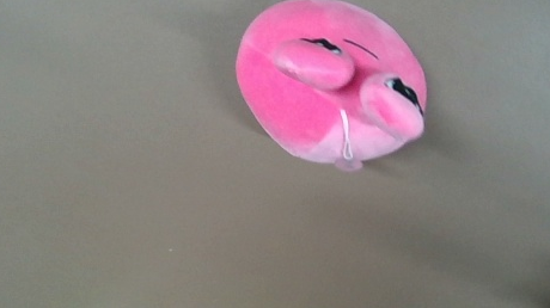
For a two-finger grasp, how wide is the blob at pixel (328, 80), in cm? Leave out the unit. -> 15.2
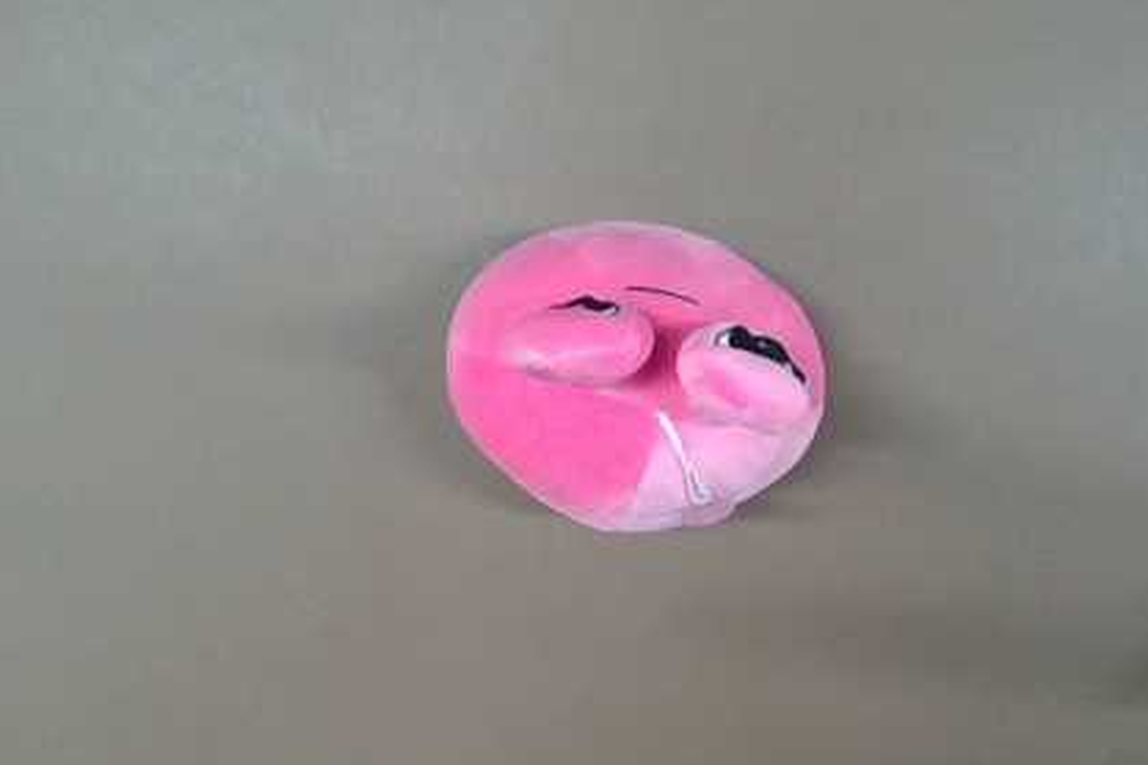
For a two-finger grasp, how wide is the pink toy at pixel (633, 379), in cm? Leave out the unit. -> 19.1
